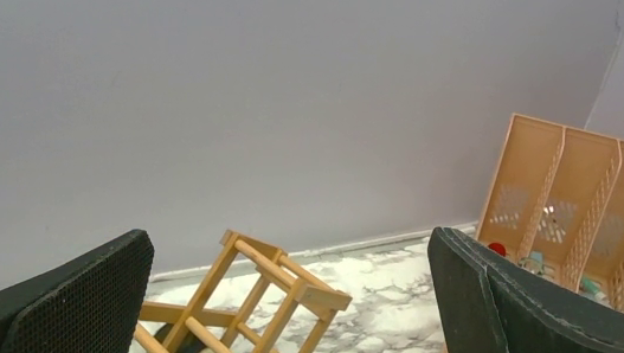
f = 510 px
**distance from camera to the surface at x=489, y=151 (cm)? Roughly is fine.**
96

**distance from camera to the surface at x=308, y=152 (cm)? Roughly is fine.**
83

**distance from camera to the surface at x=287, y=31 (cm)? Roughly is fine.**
70

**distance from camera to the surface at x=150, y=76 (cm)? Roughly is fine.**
68

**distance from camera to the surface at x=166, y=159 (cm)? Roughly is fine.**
75

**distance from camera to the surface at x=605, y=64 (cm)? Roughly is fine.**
93

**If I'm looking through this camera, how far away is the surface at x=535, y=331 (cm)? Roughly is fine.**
8

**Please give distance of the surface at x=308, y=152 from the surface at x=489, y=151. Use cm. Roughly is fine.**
36

